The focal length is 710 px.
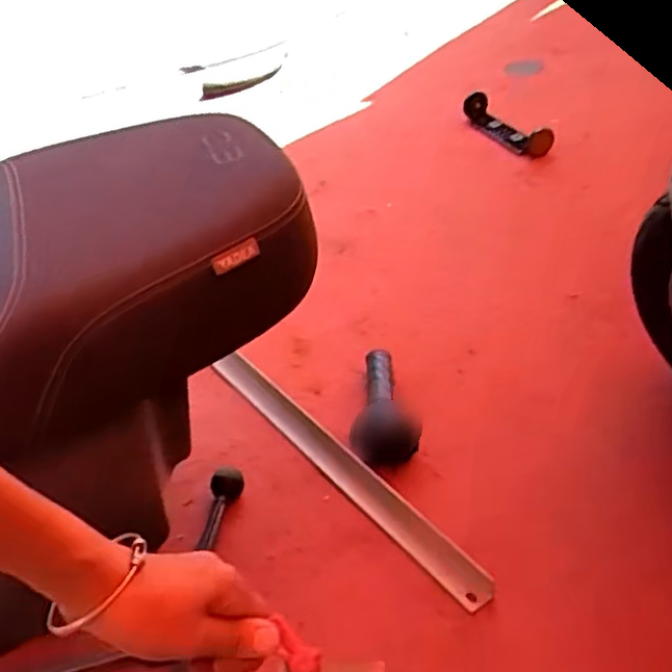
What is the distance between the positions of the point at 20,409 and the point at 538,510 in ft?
1.769

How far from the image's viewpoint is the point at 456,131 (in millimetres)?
1428

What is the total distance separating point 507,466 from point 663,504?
17.8 centimetres

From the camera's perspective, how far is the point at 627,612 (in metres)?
0.711

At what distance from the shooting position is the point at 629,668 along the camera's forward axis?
0.671 metres

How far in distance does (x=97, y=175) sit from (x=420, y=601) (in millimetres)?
560

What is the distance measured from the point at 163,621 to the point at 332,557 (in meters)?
0.447

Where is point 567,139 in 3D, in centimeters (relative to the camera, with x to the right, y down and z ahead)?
(42.1, -35.6, 129.1)

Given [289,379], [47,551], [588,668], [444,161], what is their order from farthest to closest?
1. [444,161]
2. [289,379]
3. [588,668]
4. [47,551]

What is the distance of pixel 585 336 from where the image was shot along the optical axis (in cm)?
97.8

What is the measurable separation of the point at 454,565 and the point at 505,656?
0.096 metres

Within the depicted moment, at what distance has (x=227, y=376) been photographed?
972mm

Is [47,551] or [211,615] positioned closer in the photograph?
[47,551]

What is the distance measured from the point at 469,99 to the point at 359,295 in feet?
1.854

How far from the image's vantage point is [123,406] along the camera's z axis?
1.872 ft

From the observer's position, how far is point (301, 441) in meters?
0.892

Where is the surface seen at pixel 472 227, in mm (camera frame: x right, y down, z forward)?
(233, -185, 1211)

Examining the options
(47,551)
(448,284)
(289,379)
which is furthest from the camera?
(448,284)

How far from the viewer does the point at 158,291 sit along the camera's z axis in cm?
52.7

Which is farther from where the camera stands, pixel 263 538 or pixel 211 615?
pixel 263 538

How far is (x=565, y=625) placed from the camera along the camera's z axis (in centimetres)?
69.2

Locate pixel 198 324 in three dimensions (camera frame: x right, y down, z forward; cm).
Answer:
(-10.6, -0.9, 54.7)
